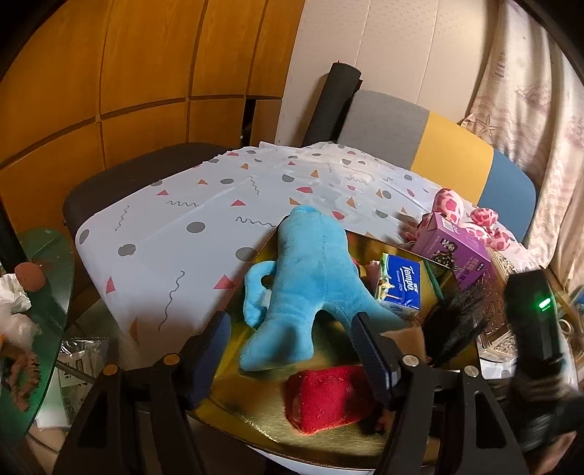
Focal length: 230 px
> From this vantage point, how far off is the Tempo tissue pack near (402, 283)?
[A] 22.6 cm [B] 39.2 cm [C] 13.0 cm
[A] 22.6 cm
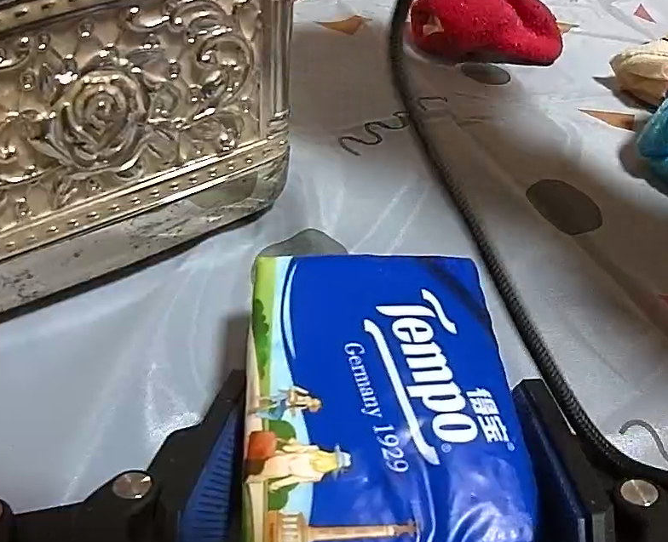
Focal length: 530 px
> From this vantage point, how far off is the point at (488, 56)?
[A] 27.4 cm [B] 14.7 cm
[A] 27.4 cm
